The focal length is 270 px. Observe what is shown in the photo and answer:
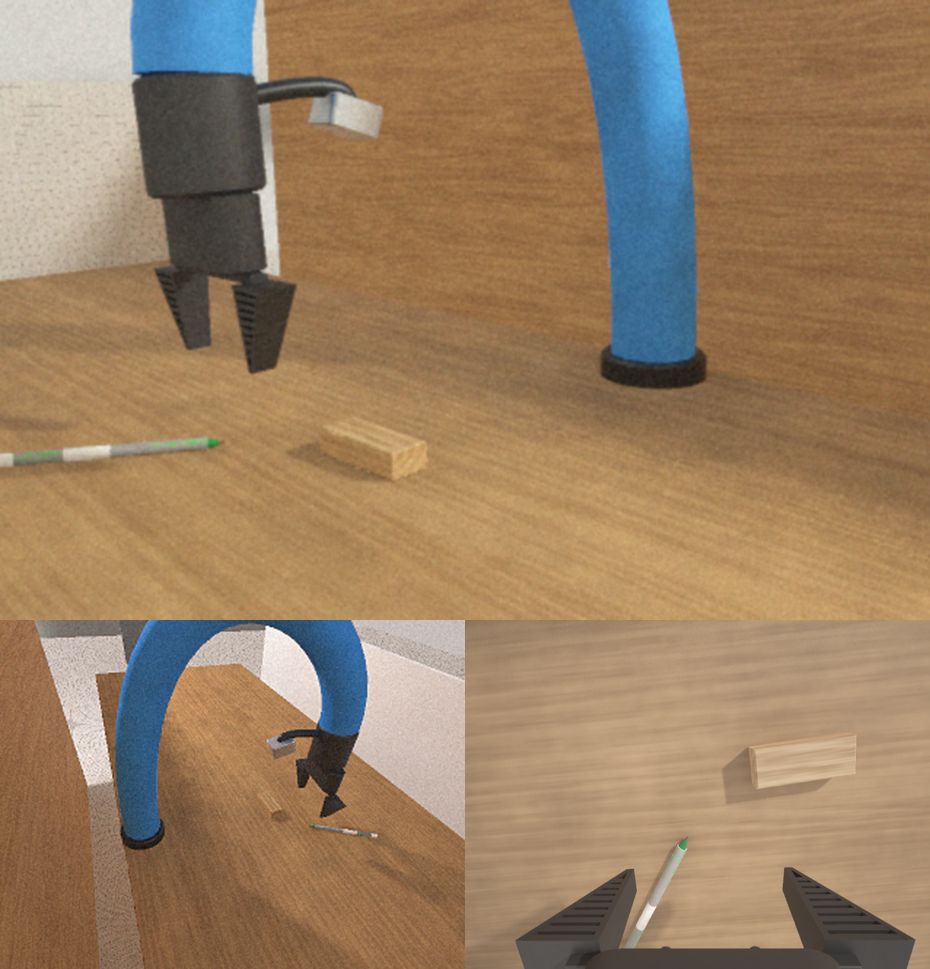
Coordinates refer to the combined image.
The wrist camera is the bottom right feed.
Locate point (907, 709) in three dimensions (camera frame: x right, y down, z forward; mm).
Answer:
(158, -63, 199)

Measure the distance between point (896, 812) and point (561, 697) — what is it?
282 mm

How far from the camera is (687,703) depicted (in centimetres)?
19.6

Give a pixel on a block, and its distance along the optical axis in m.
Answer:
[803, 760], 0.190 m

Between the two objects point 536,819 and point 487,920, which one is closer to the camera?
point 536,819

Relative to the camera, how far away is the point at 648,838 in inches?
8.95

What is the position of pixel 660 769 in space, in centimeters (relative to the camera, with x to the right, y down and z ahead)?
(-3.0, -2.0, 21.0)

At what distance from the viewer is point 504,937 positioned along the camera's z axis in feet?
0.84

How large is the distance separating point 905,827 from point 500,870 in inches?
13.99

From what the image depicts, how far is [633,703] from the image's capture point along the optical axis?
0.20 meters

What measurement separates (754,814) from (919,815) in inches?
5.52

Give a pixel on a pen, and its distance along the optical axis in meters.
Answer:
[657,893], 0.234 meters

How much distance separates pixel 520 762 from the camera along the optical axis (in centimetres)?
20.7

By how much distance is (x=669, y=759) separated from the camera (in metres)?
0.21

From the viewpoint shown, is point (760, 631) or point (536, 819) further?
point (536, 819)

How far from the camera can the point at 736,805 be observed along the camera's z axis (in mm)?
220

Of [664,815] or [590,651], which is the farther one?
[664,815]

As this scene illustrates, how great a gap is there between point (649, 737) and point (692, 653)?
0.07 m

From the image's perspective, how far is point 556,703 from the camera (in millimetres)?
195
